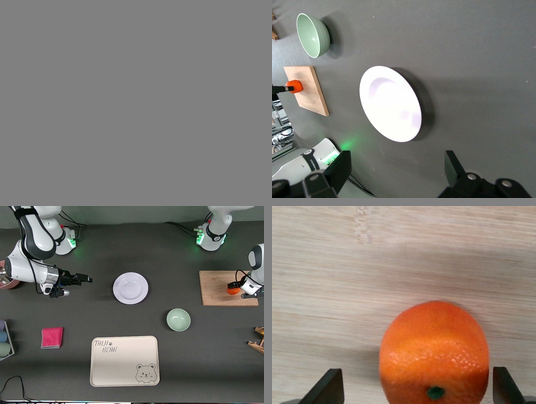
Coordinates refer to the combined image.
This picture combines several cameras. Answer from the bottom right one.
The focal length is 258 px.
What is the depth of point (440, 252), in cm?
16.4
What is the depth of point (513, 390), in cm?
12.1
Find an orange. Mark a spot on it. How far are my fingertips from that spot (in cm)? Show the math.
Where the fingertips would meet: pixel (419, 384), depth ≈ 16.4 cm
Orange: pixel (434, 357), depth ≈ 13.2 cm
Ahead = object depth - fingertip depth = 13.2 - 16.4 = -3.2 cm
Right of the fingertips ≈ 1.0 cm
Down from the fingertips ≈ -2.6 cm
Total distance = √(ahead² + right² + down²) = √((-3.2)² + 1.0² + (-2.6)²) = 4.2 cm
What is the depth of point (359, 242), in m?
0.16
